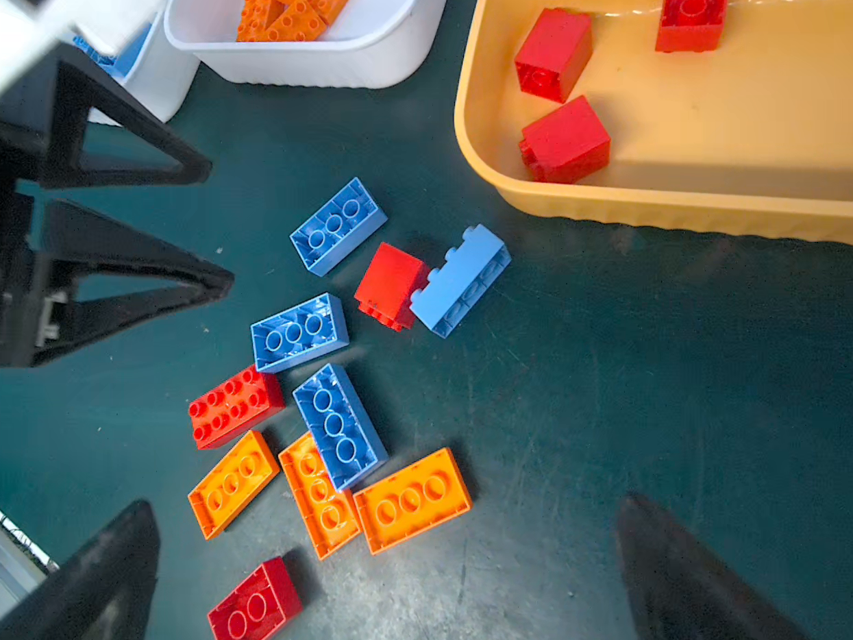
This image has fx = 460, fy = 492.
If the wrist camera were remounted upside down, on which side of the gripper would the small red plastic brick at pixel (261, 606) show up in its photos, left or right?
Right.

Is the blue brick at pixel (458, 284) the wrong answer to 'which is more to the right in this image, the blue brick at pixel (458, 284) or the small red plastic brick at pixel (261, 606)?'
No.

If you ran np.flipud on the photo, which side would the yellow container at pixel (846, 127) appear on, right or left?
Right.

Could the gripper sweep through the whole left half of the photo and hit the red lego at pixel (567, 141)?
No.

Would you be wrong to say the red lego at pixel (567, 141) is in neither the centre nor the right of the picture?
Yes.

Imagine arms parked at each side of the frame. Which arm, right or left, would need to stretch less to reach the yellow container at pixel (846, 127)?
Right.

